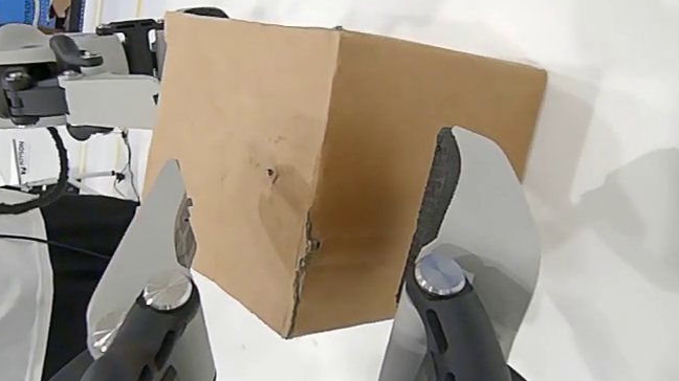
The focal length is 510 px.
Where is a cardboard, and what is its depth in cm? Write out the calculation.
Location: (303, 139)
Edge pixels: (320, 331), (358, 33)
Size in pixels = sqrt((358 - 320)^2 + (331 - 33)^2) = 300 px
True size: about 8.2 cm
Distance from the camera = focal length * true size / size in pixels = 510 * 8.2 / 300 = 13.9 cm
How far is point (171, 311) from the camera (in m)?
0.086
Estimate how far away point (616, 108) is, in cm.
13.8
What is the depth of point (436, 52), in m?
0.132
